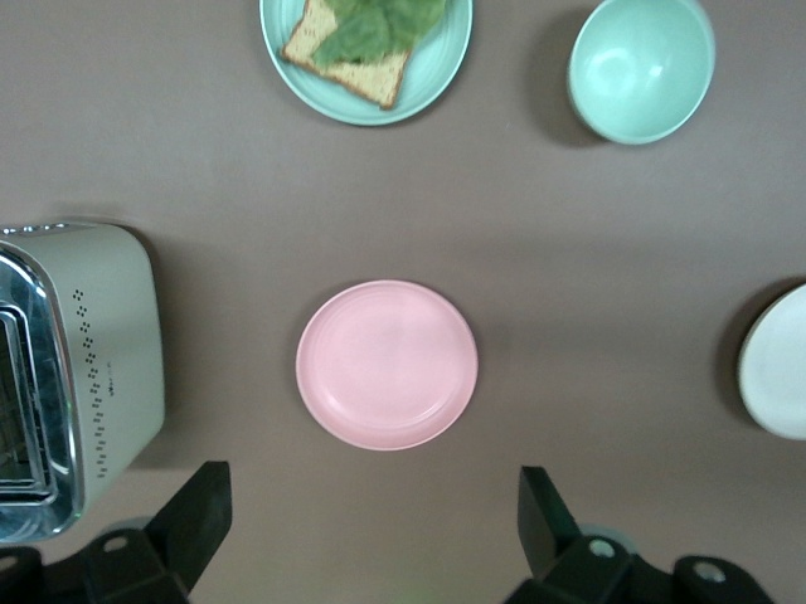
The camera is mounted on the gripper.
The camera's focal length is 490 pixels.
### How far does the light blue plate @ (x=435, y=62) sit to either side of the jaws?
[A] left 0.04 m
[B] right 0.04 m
B

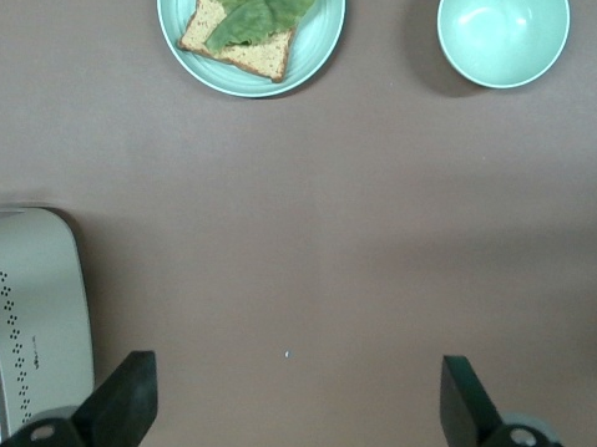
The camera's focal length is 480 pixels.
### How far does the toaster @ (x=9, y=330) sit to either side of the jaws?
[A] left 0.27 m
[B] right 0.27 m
A

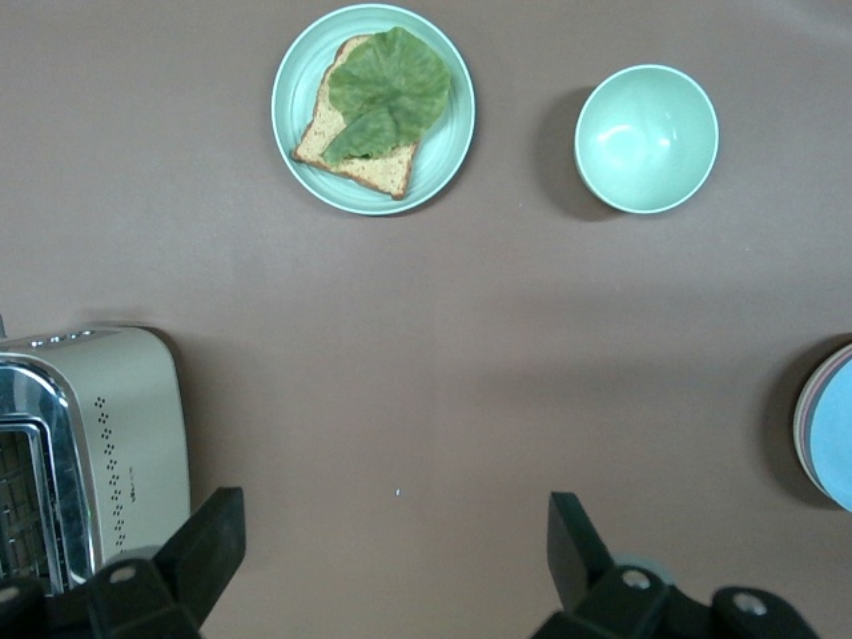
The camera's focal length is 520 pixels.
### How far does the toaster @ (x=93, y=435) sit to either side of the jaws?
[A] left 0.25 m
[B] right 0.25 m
A

